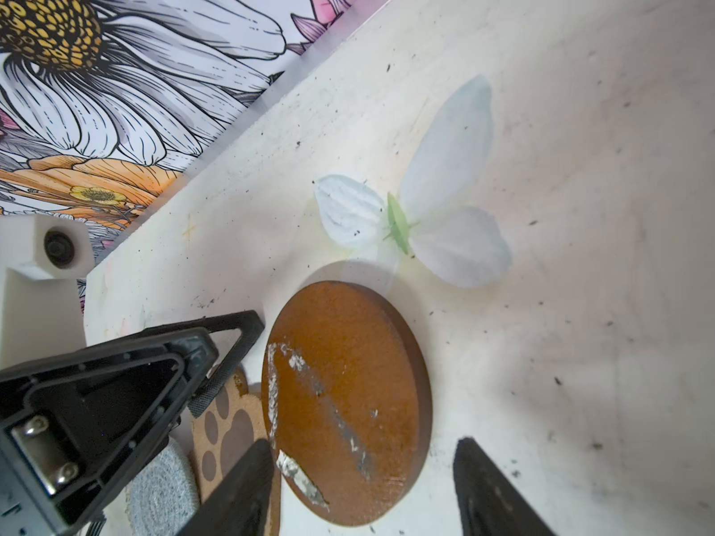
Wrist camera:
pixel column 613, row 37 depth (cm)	10.0
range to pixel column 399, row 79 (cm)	15.6
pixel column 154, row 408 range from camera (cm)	12.9
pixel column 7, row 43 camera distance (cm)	22.4
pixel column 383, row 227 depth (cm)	15.3
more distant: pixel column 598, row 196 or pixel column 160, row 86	pixel column 160, row 86
